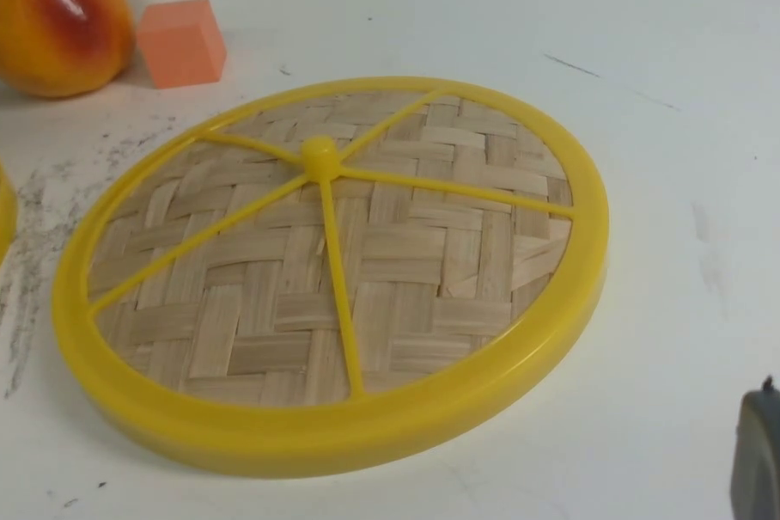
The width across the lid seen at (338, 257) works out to 8.1 inches.
